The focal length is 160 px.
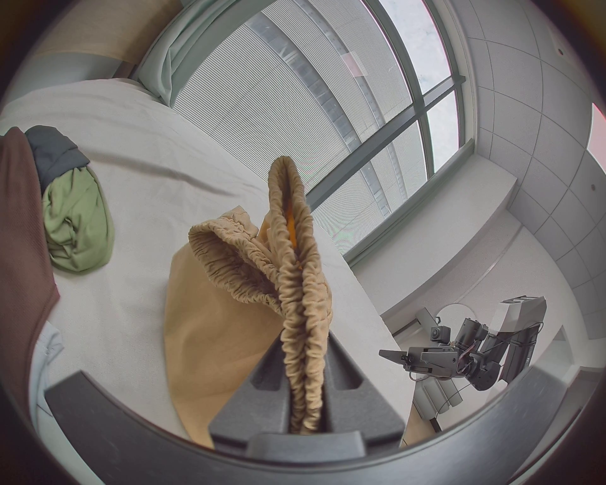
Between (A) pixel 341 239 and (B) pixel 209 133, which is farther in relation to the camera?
(A) pixel 341 239

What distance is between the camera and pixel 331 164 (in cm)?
133.6

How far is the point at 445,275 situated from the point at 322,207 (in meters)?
1.909

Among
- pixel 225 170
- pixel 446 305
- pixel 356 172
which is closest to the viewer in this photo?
pixel 225 170

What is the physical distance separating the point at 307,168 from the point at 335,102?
1.847 ft

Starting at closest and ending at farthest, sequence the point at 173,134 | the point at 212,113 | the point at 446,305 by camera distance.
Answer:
the point at 173,134 < the point at 212,113 < the point at 446,305

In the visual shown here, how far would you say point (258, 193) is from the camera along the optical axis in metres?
0.758

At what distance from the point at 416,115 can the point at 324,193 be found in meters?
1.200

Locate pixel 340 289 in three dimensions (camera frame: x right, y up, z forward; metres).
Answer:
(0.174, -0.214, 0.727)

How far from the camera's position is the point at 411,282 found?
1.647 meters

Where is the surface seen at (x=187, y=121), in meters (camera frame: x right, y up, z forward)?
(-0.614, 0.649, 0.635)

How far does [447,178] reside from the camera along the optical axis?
164.5 centimetres

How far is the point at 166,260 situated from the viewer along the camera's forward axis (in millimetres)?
196

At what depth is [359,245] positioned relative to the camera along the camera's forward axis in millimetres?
1986

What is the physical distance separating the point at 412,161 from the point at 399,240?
95.3 cm

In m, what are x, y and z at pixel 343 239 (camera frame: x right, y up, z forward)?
(0.489, 0.040, 1.917)

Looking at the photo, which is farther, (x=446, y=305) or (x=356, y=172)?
(x=446, y=305)

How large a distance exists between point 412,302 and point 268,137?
2525mm

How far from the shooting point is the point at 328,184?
138.8 cm

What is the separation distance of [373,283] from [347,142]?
1.589m

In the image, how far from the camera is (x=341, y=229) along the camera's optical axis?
1797mm

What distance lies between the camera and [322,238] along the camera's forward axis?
46.35 inches

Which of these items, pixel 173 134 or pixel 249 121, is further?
pixel 249 121
